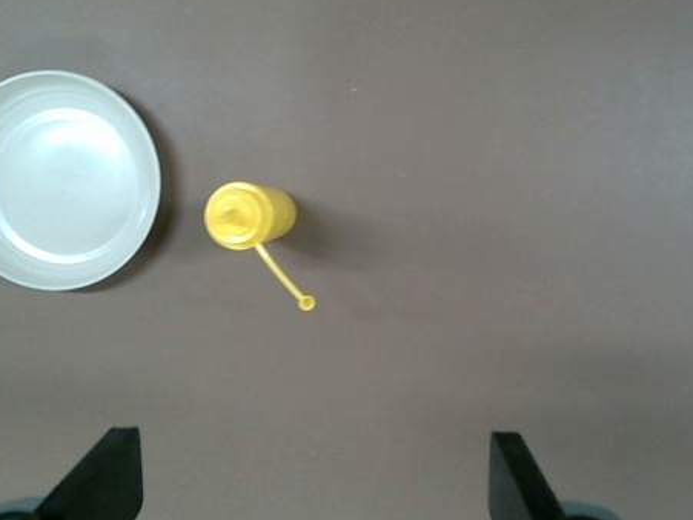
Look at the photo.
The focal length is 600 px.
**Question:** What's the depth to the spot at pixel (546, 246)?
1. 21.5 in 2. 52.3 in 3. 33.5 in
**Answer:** 1.

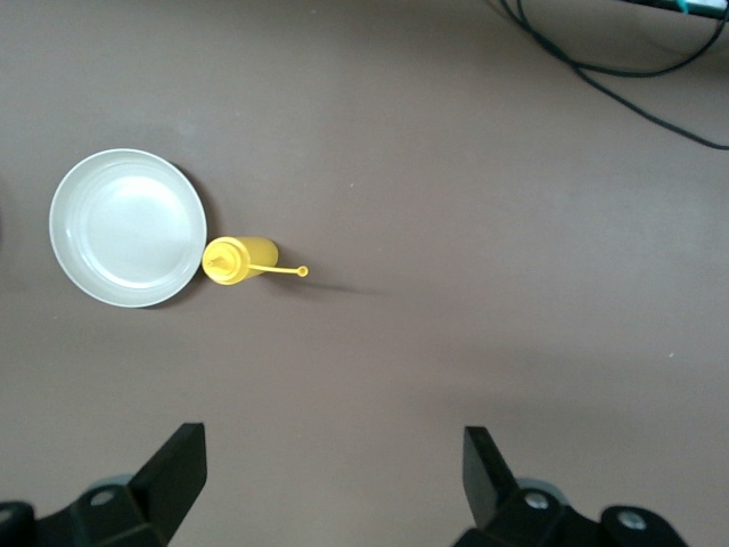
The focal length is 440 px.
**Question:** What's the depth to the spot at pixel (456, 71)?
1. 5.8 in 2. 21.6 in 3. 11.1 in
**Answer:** 2.

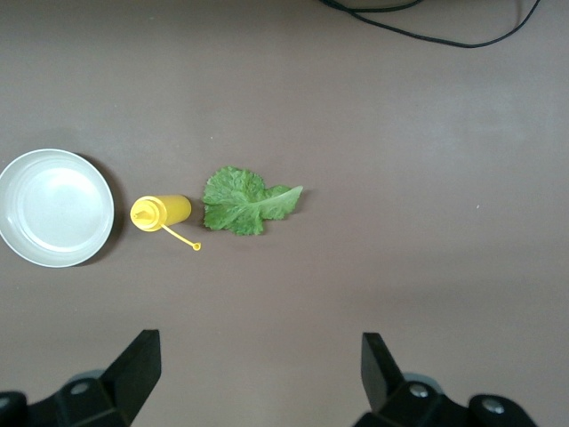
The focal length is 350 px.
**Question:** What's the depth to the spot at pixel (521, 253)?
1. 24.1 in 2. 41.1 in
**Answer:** 1.

